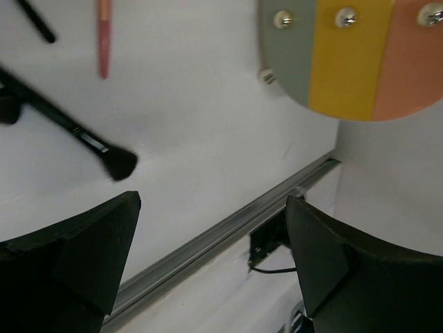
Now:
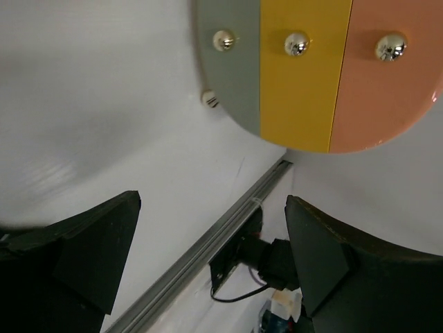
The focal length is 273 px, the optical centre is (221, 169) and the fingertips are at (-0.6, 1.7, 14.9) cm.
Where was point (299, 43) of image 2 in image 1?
[349, 16]
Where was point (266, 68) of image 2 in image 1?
[319, 41]
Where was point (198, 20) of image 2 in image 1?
[263, 4]
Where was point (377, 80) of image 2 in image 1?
[418, 46]
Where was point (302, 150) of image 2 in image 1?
[347, 119]
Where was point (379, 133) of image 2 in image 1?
[419, 100]
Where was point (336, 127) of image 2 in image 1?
[378, 95]
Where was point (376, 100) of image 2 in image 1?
[416, 66]
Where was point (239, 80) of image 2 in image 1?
[294, 54]
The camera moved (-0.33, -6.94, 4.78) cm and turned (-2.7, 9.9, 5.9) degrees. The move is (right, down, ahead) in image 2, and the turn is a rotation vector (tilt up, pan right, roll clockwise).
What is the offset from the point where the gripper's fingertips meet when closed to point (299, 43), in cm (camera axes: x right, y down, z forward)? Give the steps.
Same point in image 1: (349, 16)
Lens distortion: small
With the camera's turn undone = (349, 16) rotated by (2.7, -9.9, -5.9) degrees = (282, -2)
Disparity in y = -2 - 43 = -45 px
Pixels from centre = -2 - 169 = -171 px
Depth = (focal length × move down - pixels from centre × move ahead) / disparity = (273 × (-6.94) - (-171) × 4.78) / (-45) = (-1894.62 - (-817.38)) / (-45) = -1077.24 / (-45) = 23.9 cm
Right of the camera = (x - centre x) × depth / focal length = (299 - 221) × 23.9 / 273 = 6.8 cm
Down from the camera = (y - centre y) × depth / focal length = (43 - 169) × 23.9 / 273 = -11.0 cm
From the fingertips = (right, down, depth) - fingertips = (6.8, -11.0, 23.9) - (-0.6, 1.7, 14.9) = (7.4, -12.7, 9.0) cm
Is that point where the fingertips would close? no
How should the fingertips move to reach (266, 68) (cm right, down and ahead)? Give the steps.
Same point in image 1: (319, 41)
Lens distortion: small
With the camera's turn undone = (319, 41) rotated by (2.7, -9.9, -5.9) degrees = (256, 24)
Disparity in y = 24 - 68 = -44 px
Pixels from centre = 24 - 169 = -145 px
Depth = (focal length × move down - pixels from centre × move ahead) / disparity = (273 × (-6.94) - (-145) × 4.78) / (-44) = (-1894.62 - (-693.1)) / (-44) = -1201.52 / (-44) = 27.3 cm
Right of the camera = (x - centre x) × depth / focal length = (266 - 221) × 27.3 / 273 = 4.5 cm
Down from the camera = (y - centre y) × depth / focal length = (68 - 169) × 27.3 / 273 = -10.1 cm
From the fingertips = (right, down, depth) - fingertips = (4.5, -10.1, 27.3) - (-0.6, 1.7, 14.9) = (5.1, -11.8, 12.4) cm
Is that point where the fingertips would close? no
